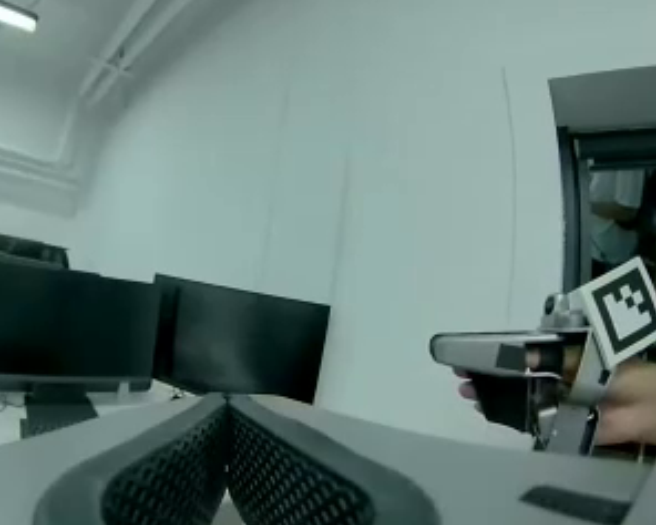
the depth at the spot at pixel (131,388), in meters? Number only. 1.028
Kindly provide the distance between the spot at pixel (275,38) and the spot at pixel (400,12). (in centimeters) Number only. 65.2
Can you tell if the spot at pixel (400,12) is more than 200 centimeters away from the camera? Nope
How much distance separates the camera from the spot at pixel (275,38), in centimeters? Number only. 135.3
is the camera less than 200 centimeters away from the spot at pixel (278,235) Yep
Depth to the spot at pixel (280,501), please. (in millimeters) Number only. 83
